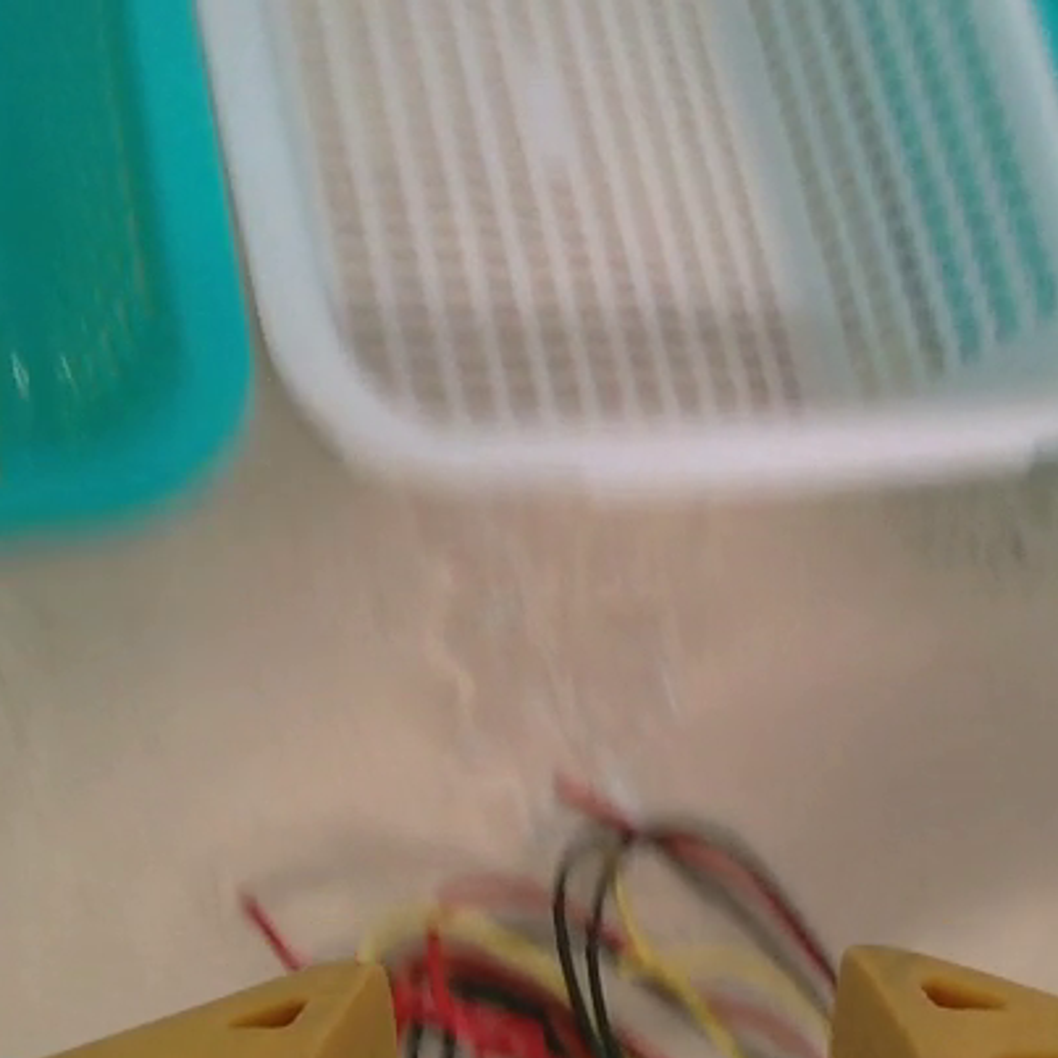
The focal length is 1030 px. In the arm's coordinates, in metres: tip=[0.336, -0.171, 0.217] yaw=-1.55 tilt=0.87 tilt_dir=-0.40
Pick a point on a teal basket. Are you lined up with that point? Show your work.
Teal basket: at (9, 339)
Going straight down, the gripper lands at: (265, 964)
Offset right in the picture ≈ -0.085 m
Offset up in the picture ≈ 0.159 m
Picture right, in the arm's axes = (cos(yaw), sin(yaw)) = (cos(-1.55), sin(-1.55)) = (0.021, -1.000)
Picture up, in the arm's axes = (-sin(yaw), cos(yaw)) = (1.000, 0.021)
Move = offset right * picture right + offset up * picture up = -0.085 * (0.021, -1.000) + 0.159 * (1.000, 0.021) = (0.157, 0.088) m
New position = tip + move = (0.336, -0.171) + (0.157, 0.088) = (0.493, -0.083) m
Length of the move = sqrt(0.157^2 + 0.088^2) = 0.180 m
Lined up (within 0.02 m)? 0.180 >= 0.02, so no
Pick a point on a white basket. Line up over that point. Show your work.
White basket: at (626, 242)
Going straight down, the gripper lands at: (265, 964)
Offset right in the picture ≈ 0.096 m
Offset up in the picture ≈ 0.247 m
Picture right, in the arm's axes = (cos(yaw), sin(yaw)) = (cos(-1.55), sin(-1.55)) = (0.021, -1.000)
Picture up, in the arm's axes = (-sin(yaw), cos(yaw)) = (1.000, 0.021)
Move = offset right * picture right + offset up * picture up = 0.096 * (0.021, -1.000) + 0.247 * (1.000, 0.021) = (0.249, -0.091) m
New position = tip + move = (0.336, -0.171) + (0.249, -0.091) = (0.585, -0.262) m
Length of the move = sqrt(0.249^2 + (-0.091)^2) = 0.265 m
Lined up before the move (within 0.02 m)? 0.265 >= 0.02, so no
